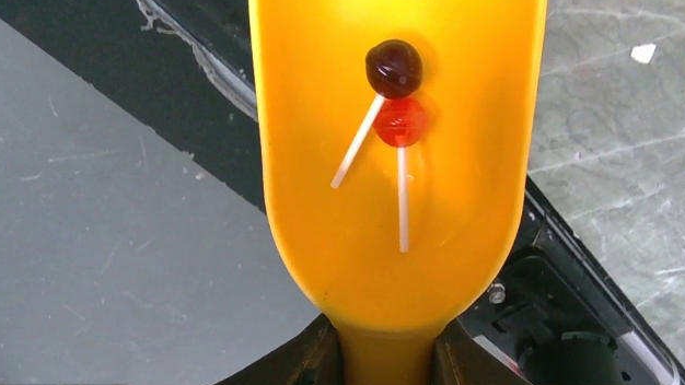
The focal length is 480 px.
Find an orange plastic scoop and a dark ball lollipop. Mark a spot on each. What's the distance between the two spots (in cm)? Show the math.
Orange plastic scoop: at (392, 294), depth: about 10.9 cm
Dark ball lollipop: at (392, 59), depth: about 9.8 cm
Offset in the image plane: about 5.0 cm
Depth offset = 10.9 - 9.8 = 1.1 cm
Straight-line distance = sqrt(offset in the image plane^2 + depth offset^2) = sqrt(5.0^2 + 1.1^2) = 5.1 cm
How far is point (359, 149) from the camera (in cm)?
10.8
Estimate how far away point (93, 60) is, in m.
0.209
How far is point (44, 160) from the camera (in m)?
0.247
